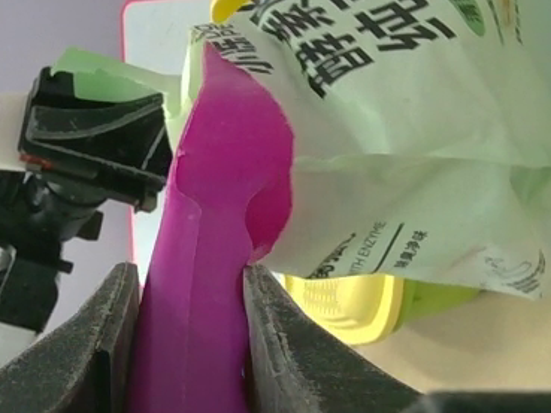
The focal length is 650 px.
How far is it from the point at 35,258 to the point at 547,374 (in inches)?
14.19

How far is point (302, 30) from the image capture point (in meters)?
0.212

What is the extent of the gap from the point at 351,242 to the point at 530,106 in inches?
2.86

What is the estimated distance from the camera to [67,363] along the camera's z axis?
8.3cm

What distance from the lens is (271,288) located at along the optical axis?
0.399 ft

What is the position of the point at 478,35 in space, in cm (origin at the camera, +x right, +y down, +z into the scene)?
(6.4, -5.5, 21.6)

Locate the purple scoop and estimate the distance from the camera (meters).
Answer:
(215, 194), 0.153 meters

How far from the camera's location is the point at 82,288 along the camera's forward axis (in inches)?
38.20

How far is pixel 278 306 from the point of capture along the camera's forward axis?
11.2cm

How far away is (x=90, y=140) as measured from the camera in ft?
1.284

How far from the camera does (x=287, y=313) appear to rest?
0.109 metres

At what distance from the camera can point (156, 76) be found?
396 millimetres

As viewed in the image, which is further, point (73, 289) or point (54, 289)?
point (73, 289)

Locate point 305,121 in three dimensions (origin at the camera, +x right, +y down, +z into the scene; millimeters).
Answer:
(8, -25, 197)

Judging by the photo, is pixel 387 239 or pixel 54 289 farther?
pixel 54 289

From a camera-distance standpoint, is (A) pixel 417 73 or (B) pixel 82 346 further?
(A) pixel 417 73

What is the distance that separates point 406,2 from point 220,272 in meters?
0.128

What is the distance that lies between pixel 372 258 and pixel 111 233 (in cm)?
80.4
